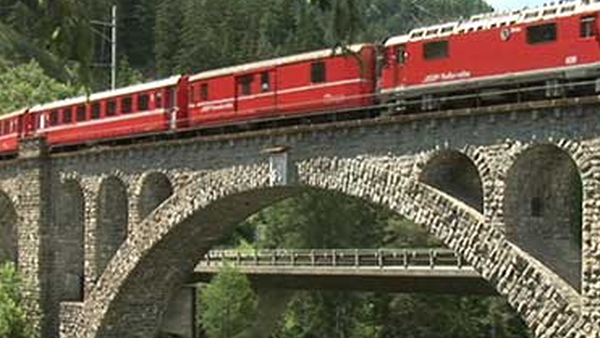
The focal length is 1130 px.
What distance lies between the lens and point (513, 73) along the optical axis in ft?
58.0

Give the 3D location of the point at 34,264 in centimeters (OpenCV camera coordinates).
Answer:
(-665, 240, 2825)

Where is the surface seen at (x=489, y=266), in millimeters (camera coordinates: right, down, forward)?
(2893, 1484, 17156)

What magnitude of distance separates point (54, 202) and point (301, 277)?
21.9ft

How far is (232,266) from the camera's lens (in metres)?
31.1

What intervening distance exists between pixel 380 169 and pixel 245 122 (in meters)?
4.82

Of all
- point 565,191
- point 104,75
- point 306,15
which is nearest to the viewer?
point 306,15

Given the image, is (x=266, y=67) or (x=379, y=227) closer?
(x=266, y=67)

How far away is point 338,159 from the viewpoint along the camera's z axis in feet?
67.2

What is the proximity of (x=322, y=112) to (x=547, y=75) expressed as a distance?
5.24 meters

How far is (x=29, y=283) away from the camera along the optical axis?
28472 mm

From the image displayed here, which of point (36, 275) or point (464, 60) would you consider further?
point (36, 275)

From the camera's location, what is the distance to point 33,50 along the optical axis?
219 feet

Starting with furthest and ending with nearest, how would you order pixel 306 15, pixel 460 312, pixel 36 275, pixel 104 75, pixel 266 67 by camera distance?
pixel 104 75
pixel 460 312
pixel 36 275
pixel 266 67
pixel 306 15

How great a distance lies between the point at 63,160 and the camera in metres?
28.5

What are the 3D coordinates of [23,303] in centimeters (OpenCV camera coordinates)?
(-702, 341, 2854)

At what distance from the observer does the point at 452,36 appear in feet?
61.2

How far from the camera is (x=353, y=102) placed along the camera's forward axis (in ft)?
68.7

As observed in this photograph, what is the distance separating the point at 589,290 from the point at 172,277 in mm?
14056

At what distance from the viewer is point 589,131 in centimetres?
1566

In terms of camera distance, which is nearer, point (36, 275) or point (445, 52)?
point (445, 52)

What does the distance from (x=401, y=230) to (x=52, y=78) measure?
26552 millimetres

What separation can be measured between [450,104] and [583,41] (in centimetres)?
317
